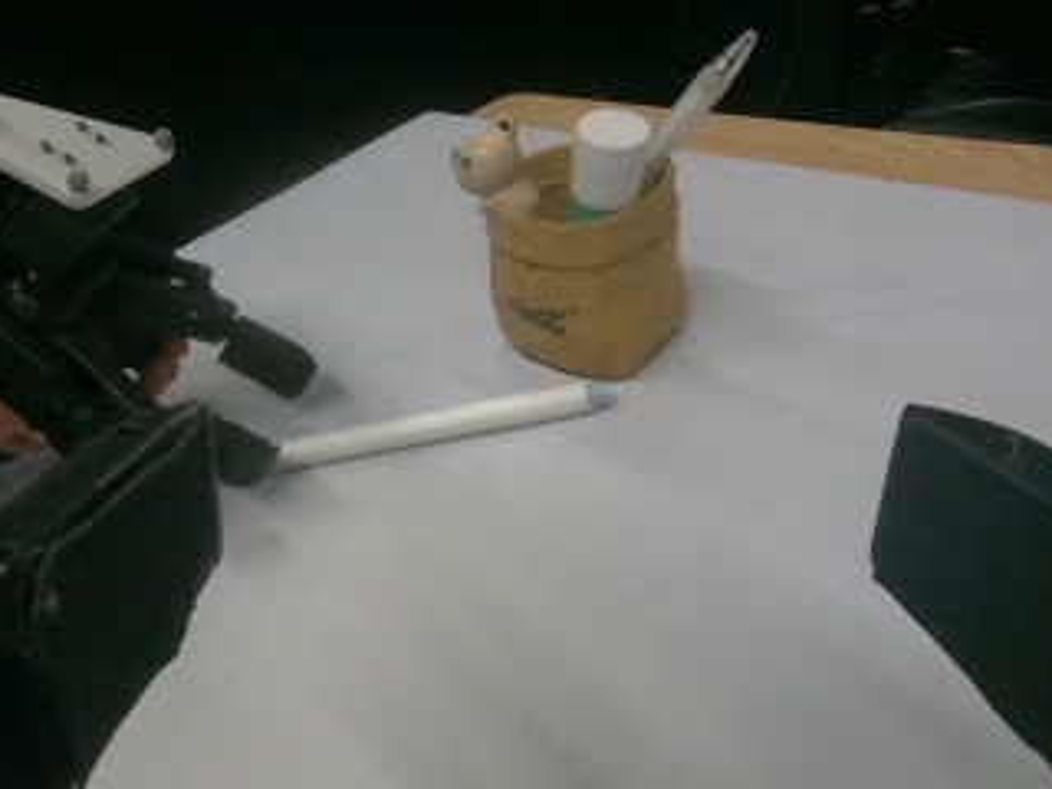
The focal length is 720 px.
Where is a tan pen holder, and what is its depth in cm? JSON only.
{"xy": [586, 277], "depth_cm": 27.2}
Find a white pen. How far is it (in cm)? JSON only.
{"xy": [711, 80], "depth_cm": 25.3}
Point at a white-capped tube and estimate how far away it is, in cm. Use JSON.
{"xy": [567, 402], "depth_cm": 28.8}
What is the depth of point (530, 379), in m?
0.319
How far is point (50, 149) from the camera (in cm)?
24.3
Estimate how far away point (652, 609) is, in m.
0.220
